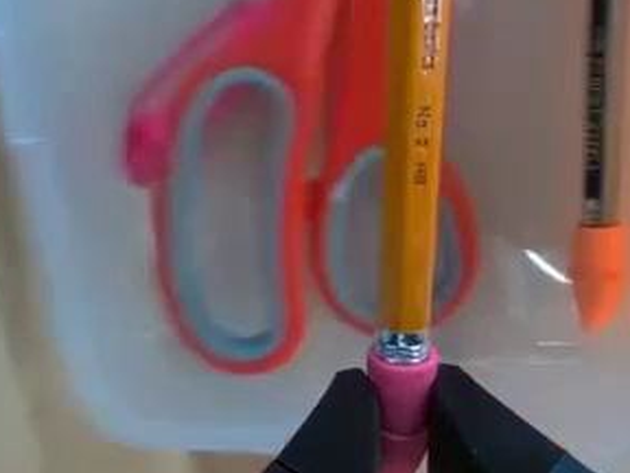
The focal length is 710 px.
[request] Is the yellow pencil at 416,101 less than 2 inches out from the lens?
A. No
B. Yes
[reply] A
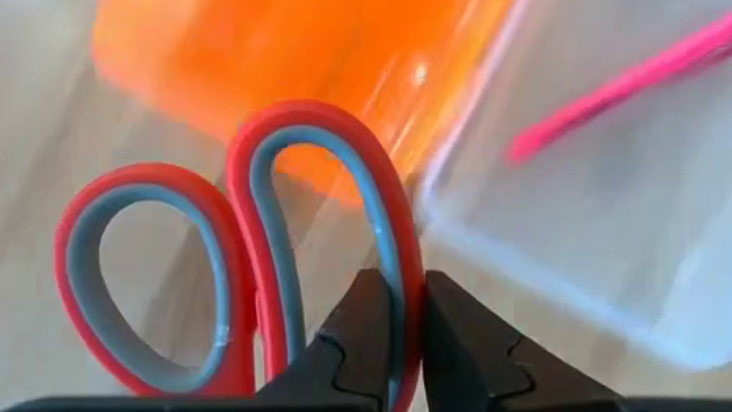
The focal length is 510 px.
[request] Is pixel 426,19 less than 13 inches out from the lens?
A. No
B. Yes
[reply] B
